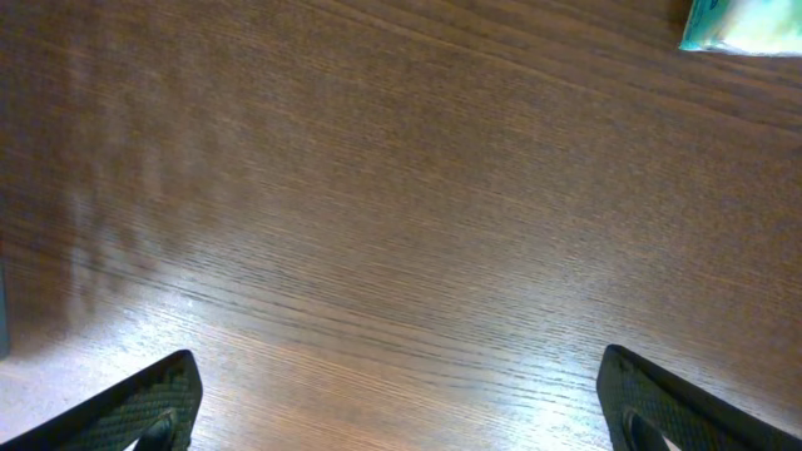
The lateral offset of the packet @ 744,26 from the gripper fingertips is 0.106 metres right.
According to the wrist camera, the packet @ 744,26 sits relative to the claw's center line at 0.073 metres up.
Measured along the approach axis, the fingertips are short of the packet @ 744,26 by 0.068 metres.
